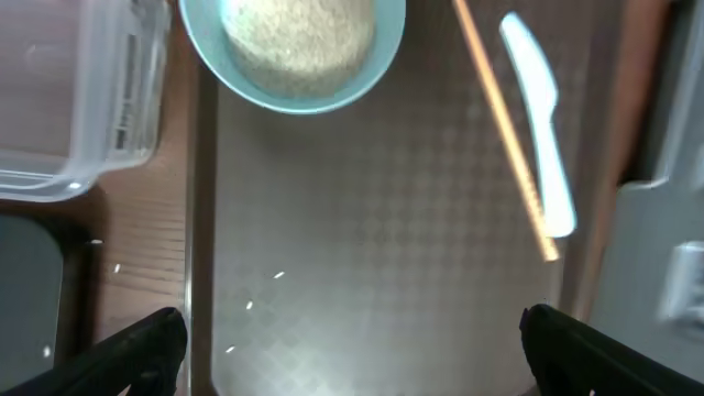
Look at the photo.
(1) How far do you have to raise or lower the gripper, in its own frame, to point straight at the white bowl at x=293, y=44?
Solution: up: 6.1 centimeters
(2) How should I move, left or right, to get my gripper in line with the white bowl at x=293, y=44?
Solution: left
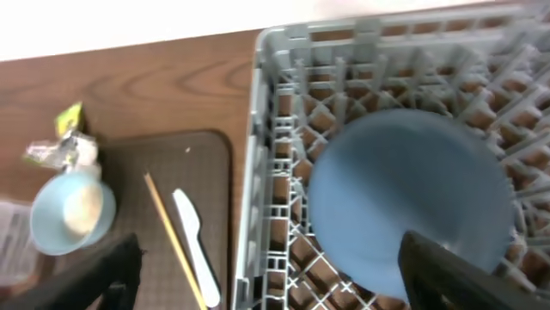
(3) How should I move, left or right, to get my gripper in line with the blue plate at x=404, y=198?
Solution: right
